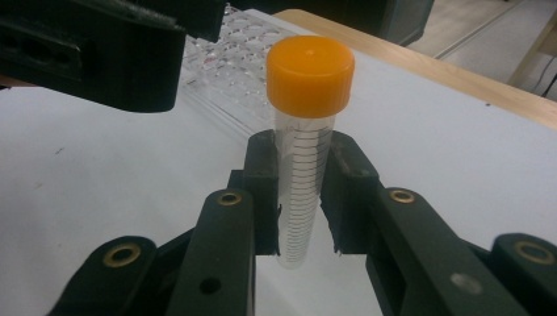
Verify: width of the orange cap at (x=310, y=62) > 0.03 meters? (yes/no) No
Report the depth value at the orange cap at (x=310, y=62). About 0.059 meters
